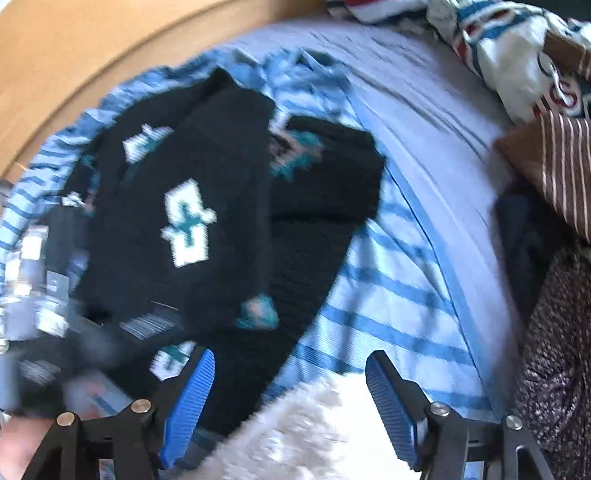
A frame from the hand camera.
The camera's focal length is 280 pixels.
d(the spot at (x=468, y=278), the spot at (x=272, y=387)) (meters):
0.207
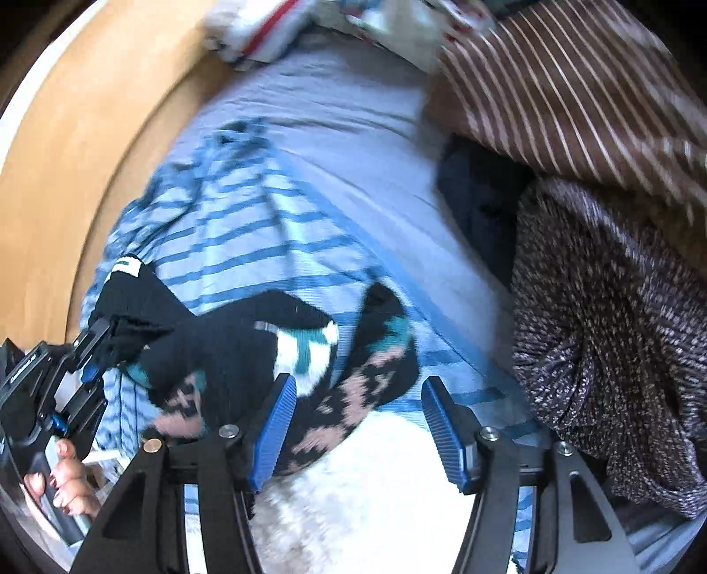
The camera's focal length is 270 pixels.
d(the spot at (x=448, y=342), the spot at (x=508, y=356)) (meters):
0.054
